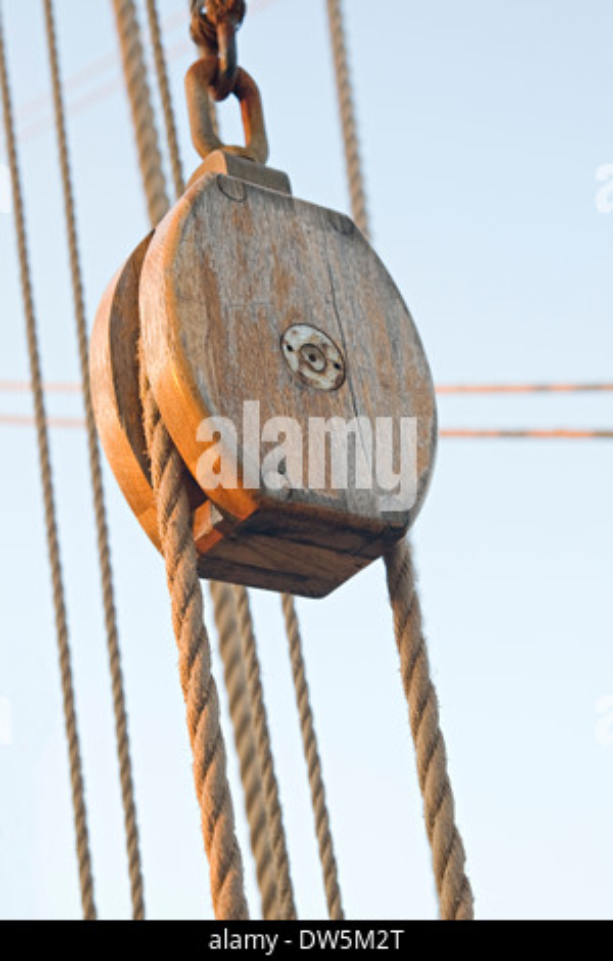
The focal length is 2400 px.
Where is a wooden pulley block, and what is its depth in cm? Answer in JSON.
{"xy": [268, 381], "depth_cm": 149.3}
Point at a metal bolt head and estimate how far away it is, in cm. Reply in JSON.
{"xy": [313, 356], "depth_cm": 152.5}
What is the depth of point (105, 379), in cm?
158.5
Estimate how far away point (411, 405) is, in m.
1.57
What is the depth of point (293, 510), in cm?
147.3
